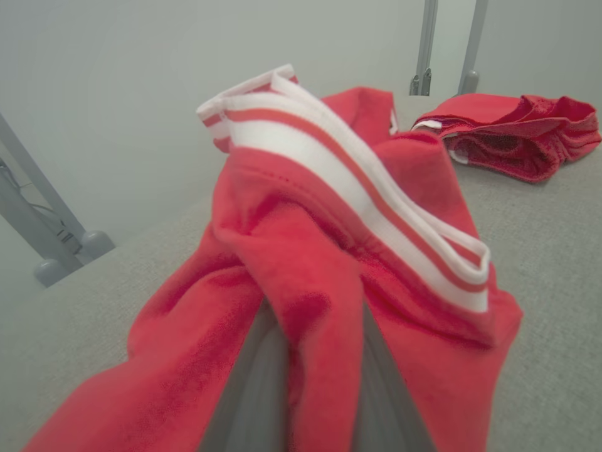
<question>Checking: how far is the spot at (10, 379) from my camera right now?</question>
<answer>7.9 inches.</answer>
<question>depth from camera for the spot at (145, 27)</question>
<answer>17.4 inches.</answer>
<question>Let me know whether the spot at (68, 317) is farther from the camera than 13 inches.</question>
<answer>No.</answer>
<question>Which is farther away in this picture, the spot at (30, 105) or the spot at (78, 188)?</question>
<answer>The spot at (78, 188).</answer>
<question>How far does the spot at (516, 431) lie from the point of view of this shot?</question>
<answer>5.5 inches.</answer>
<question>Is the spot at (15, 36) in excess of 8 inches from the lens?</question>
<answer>Yes.</answer>
